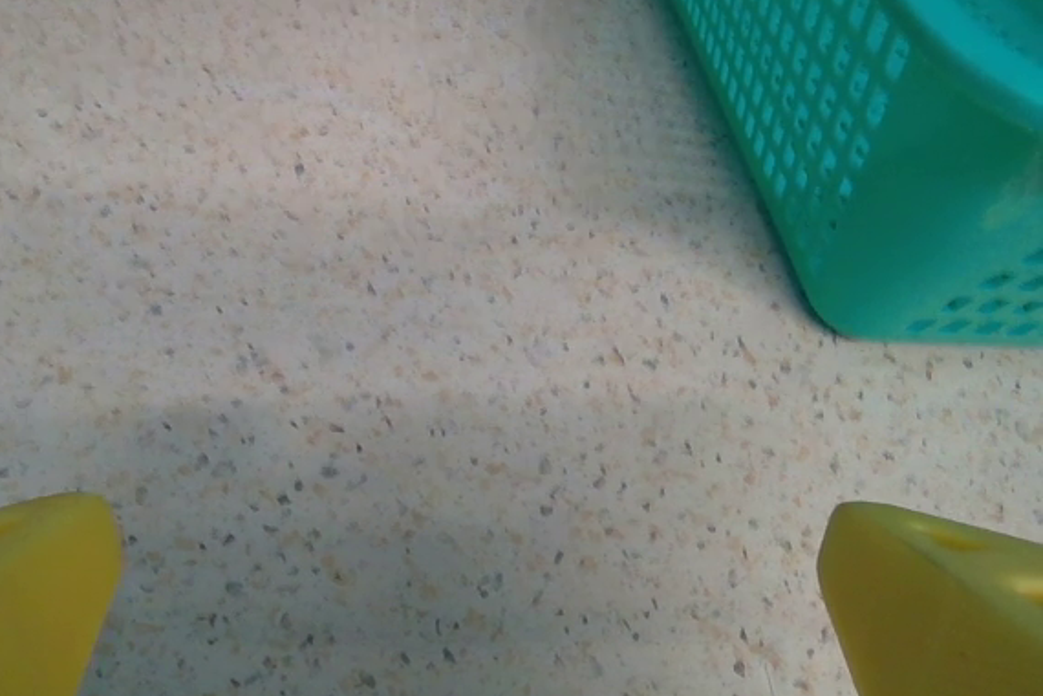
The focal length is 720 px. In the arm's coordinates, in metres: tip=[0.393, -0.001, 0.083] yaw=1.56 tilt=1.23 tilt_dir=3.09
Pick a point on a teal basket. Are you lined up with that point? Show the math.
Teal basket: at (903, 152)
Where the gripper would land if lowered vertically: (425, 679)
Error right in the image ≈ 0.100 m
Error up in the image ≈ 0.095 m
Image right, in the arm's axes = (cos(yaw), sin(yaw)) = (cos(1.56), sin(1.56)) = (0.011, 1.000)
Image up, in the arm's axes = (-sin(yaw), cos(yaw)) = (-1.000, 0.011)
Move = error right · image right + error up · image up = 0.100 · (0.011, 1.000) + 0.095 · (-1.000, 0.011) = (-0.094, 0.101) m
New position = tip + move = (0.393, -0.001) + (-0.094, 0.101) = (0.299, 0.100) m
Length of the move = √((-0.094)² + 0.101²) = 0.138 m
Lined up (within 0.02 m)? 0.138 ≥ 0.02, so no
